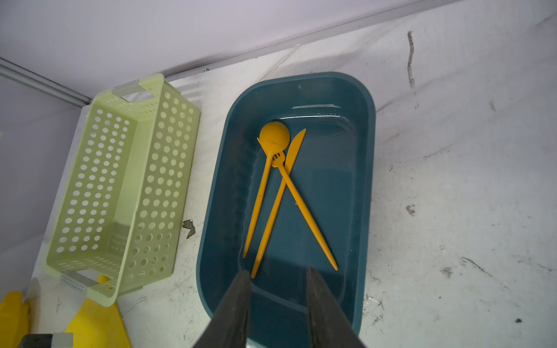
Would the centre of the photo get closer to the blue tub near (372, 120) if the blue tub near (372, 120) were nudged slightly rightward? No
After a vertical flip of this frame, where would the blue tub near (372, 120) appear: left or right? Right
